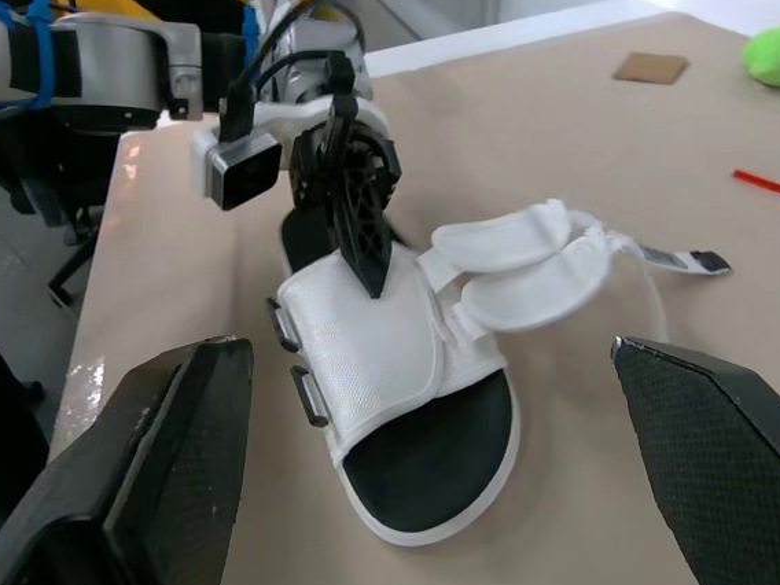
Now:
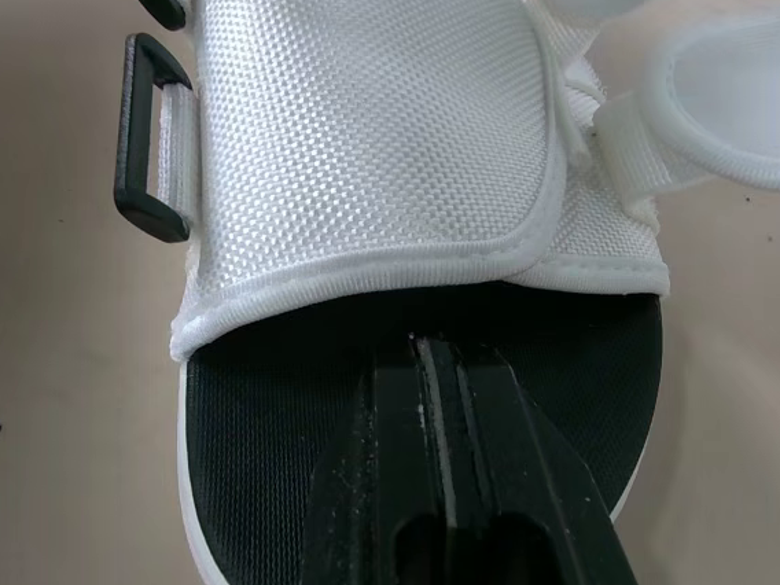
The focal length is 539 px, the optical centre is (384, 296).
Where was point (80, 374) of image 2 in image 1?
[281, 454]
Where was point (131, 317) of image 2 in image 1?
[297, 431]
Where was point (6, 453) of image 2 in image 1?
[260, 484]
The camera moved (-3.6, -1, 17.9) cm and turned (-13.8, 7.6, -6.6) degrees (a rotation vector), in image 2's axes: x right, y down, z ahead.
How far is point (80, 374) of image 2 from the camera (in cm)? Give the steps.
Same point in image 1: (281, 454)
Lens distortion: small
With the camera's turn undone = (281, 454) rotated by (13.8, -7.6, 6.6) degrees = (200, 306)
Parallax in x = 200 - 80 = 120 px
Pixels from centre = 200 - 384 = -184 px
Depth = (focal length · move right - pixels from centre · move ahead) / parallax = (539 · (-3.6) - (-184) · 17.9) / 120 = (-1940.4 - (-3293.6)) / 120 = 1353.2 / 120 = 11.3 cm
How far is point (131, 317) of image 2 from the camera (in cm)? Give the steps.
Same point in image 1: (297, 431)
Lens distortion: small
With the camera's turn undone = (297, 431) rotated by (13.8, -7.6, 6.6) degrees = (217, 286)
Parallax in x = 217 - 131 = 86 px
Pixels from centre = 217 - 384 = -167 px
Depth = (focal length · move right - pixels from centre · move ahead) / parallax = (539 · (-3.6) - (-167) · 17.9) / 86 = (-1940.4 - (-2989.3)) / 86 = 1048.9 / 86 = 12.2 cm
